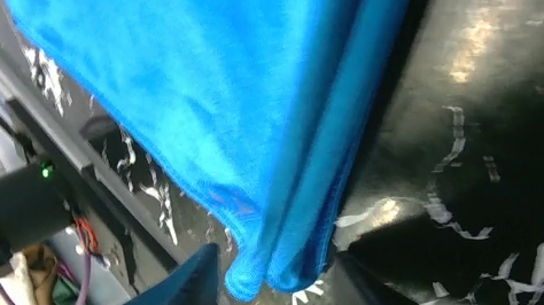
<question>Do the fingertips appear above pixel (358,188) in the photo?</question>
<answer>No.</answer>
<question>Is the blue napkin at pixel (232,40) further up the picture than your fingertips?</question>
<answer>Yes.</answer>
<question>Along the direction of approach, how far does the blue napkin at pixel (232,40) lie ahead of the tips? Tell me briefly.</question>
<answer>4.0 centimetres ahead.</answer>
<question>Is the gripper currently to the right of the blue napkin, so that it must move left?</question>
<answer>yes</answer>
